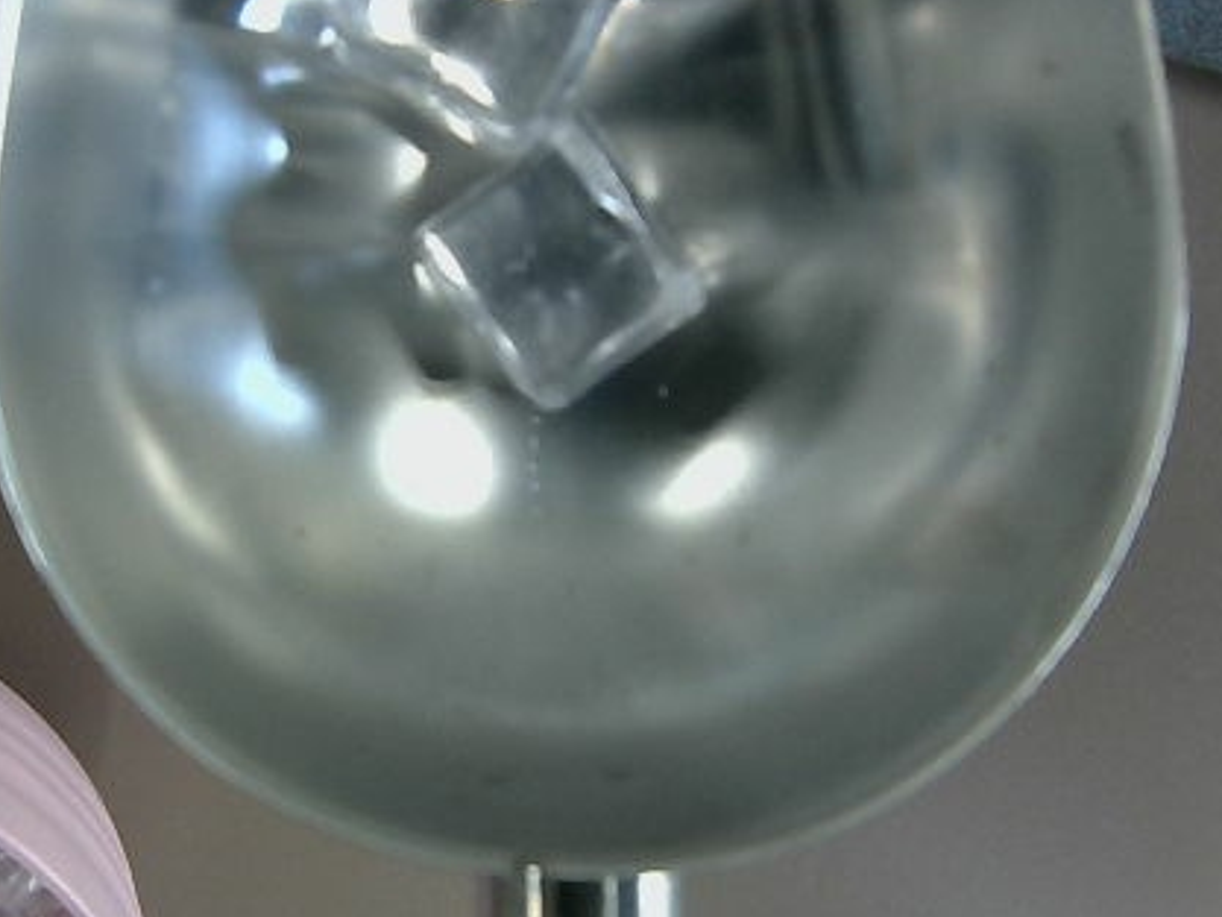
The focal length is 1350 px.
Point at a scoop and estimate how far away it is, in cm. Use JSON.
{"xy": [780, 534], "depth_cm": 19.4}
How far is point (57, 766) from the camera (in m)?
0.328
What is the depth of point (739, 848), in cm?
15.0
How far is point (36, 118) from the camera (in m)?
0.184
